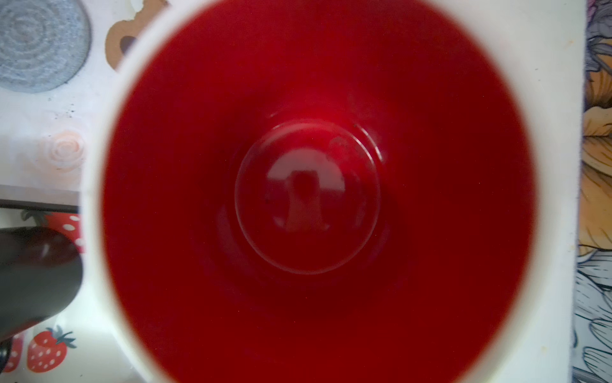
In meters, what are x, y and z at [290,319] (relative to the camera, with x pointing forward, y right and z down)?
(0.091, -0.004, 0.046)

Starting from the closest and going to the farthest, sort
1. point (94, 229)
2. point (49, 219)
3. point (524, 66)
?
point (94, 229) < point (49, 219) < point (524, 66)

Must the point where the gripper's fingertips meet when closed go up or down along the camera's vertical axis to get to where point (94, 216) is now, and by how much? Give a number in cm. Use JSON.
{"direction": "up", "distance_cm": 4.7}

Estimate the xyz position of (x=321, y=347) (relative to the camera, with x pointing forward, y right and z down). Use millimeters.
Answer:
(78, 8, 49)

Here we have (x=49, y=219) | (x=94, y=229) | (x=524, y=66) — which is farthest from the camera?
(x=524, y=66)

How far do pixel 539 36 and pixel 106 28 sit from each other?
0.486 m

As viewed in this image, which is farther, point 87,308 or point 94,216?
point 87,308

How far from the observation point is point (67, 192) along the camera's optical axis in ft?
0.670

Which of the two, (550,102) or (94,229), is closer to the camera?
(94,229)

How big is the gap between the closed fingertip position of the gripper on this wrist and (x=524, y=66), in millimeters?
378

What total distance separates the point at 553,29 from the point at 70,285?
58.6cm

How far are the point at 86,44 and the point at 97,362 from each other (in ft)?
0.930

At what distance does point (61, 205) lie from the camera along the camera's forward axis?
190mm

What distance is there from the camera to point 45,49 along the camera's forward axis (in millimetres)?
203

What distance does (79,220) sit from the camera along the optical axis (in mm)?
199

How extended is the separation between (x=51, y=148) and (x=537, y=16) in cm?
55.4

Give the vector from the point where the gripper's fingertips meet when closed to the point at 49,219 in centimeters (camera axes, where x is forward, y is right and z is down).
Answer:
(10.0, -22.6, -3.7)

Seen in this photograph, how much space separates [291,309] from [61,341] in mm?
249

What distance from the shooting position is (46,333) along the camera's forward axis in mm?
196

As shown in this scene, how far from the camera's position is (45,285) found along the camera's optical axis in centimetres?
17.6

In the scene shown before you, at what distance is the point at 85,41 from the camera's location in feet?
0.680

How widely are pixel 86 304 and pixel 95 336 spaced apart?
0.095ft

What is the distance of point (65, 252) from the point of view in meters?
0.190

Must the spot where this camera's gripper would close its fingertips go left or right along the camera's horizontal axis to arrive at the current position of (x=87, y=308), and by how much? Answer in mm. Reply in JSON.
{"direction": "left", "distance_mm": 197}

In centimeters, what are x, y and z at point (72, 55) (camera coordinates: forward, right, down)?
(20.6, -21.7, -13.2)

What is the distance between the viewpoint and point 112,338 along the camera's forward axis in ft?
0.661

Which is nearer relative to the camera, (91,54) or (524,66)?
(91,54)
